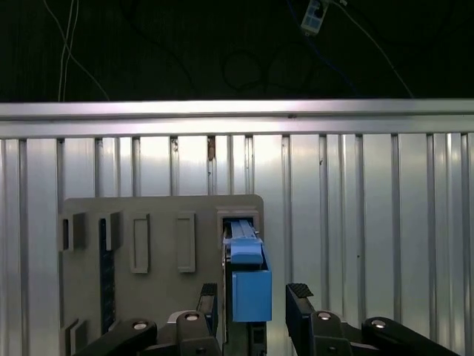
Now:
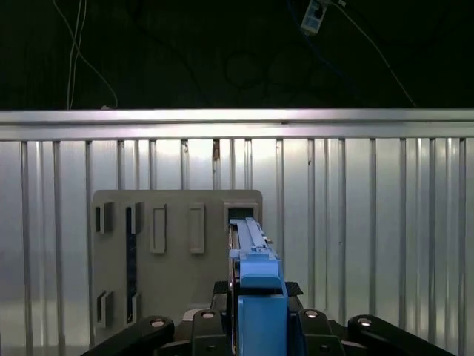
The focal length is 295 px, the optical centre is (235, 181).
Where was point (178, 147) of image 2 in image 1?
[166, 145]
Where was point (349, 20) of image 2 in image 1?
[350, 19]
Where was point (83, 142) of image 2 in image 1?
[53, 141]
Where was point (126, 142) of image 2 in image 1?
[105, 139]
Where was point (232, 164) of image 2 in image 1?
[231, 165]
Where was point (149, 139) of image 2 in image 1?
[133, 137]
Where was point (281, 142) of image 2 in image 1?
[287, 139]
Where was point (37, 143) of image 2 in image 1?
[0, 142]
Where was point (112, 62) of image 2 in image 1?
[104, 64]
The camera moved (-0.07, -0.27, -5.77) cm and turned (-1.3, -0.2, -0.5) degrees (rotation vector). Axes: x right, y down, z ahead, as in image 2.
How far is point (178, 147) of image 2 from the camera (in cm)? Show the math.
In image 1: (166, 145)
Lens distortion: small
With the camera's turn undone = (166, 145) rotated by (1.3, 0.2, 0.5) degrees = (167, 138)
Shift in x = 167 - 178 = -11 px
Pixels from centre = 167 - 235 = -68 px
Depth = (focal length * move right - pixels from centre * move ahead) / shift = (295 * (-0.07) - (-68) * (-5.77)) / (-11) = (-20.65 - 392.36) / (-11) = -413.01 / (-11) = 37.5 cm
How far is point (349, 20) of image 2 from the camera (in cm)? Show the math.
In image 1: (350, 19)
Lens distortion: small
With the camera's turn undone = (350, 19) rotated by (1.3, 0.2, 0.5) degrees = (354, 11)
Shift in y = 11 - 20 = -9 px, too small to triangulate
Depth: about 118.7 cm
